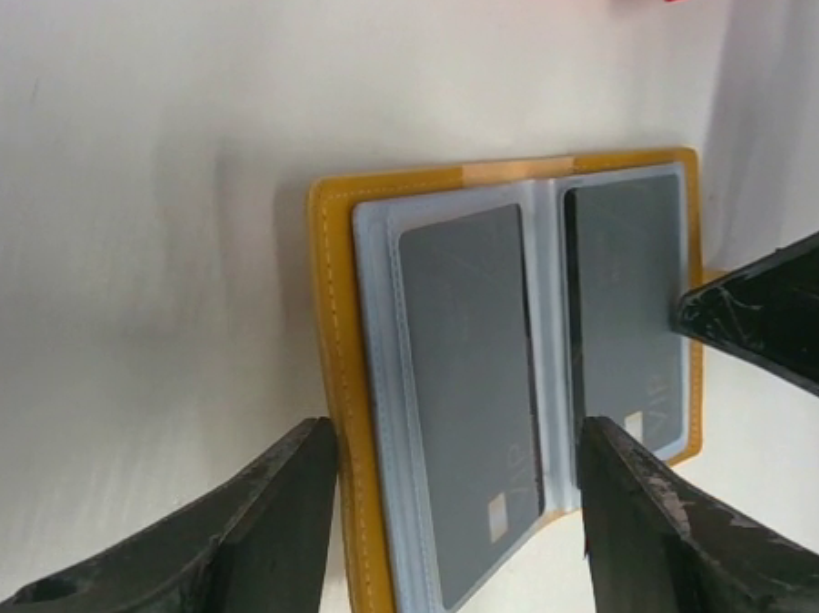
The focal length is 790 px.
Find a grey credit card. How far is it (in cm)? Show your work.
Position in the image: (466, 373)
Edges: (458, 219), (490, 571)
Span in pixels = √((490 − 458)² + (571 − 219)²) = 353 px
Real span ≈ 8.4 cm
Distance from the camera = focal length × real span ÷ span in pixels = 790 × 8.4 ÷ 353 = 18.8 cm
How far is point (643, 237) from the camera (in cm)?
23.3
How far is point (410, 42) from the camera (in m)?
0.183
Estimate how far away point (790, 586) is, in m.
0.071
